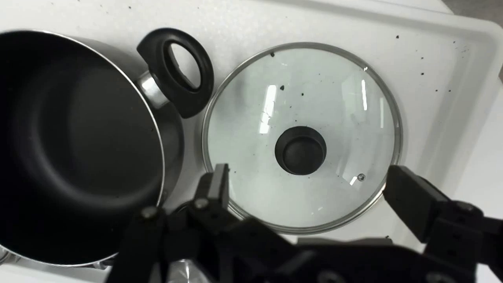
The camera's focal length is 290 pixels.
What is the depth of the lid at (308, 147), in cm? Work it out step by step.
Actual size: about 25.1 cm
Edge pixels: (254, 56), (351, 219)
Size in pixels = sqrt((351 - 254)^2 + (219 - 56)^2) = 190 px
Depth = focal length * actual size / size in pixels = 290 * 25.1 / 190 = 38.3 cm
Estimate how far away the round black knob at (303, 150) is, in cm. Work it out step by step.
Actual size: about 6.2 cm
Edge pixels: (274, 150), (325, 150)
Size in pixels = 325 - 274 = 51 px
Depth = focal length * actual size / size in pixels = 290 * 6.2 / 51 = 35.3 cm
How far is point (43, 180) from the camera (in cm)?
40.2
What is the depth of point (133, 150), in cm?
39.8
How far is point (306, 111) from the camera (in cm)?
36.2
